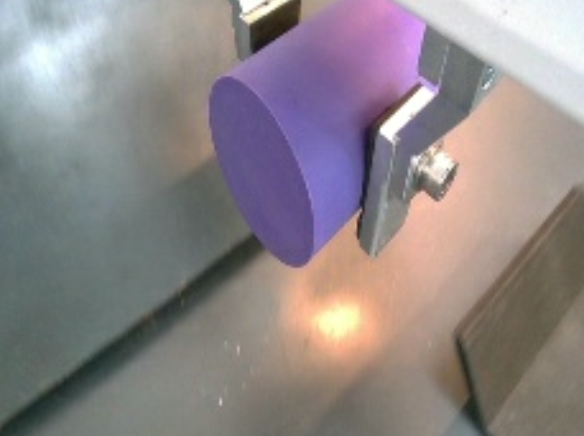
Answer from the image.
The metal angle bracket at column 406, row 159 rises 14 cm from the table.
